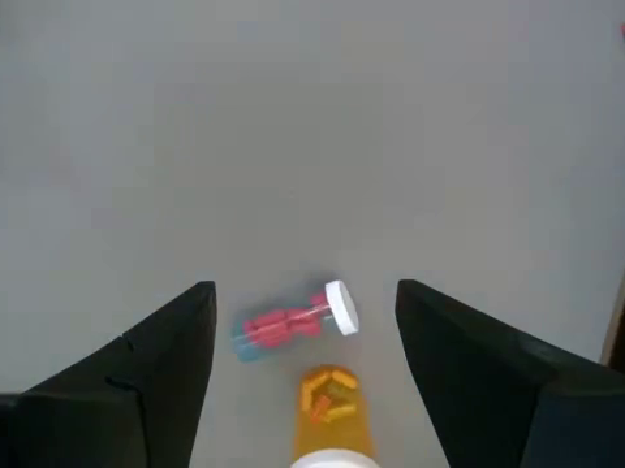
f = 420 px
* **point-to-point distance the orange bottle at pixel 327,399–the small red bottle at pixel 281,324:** 0.057 m.
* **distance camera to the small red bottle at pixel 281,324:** 0.219 m.
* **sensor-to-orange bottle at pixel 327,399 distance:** 0.240 m.
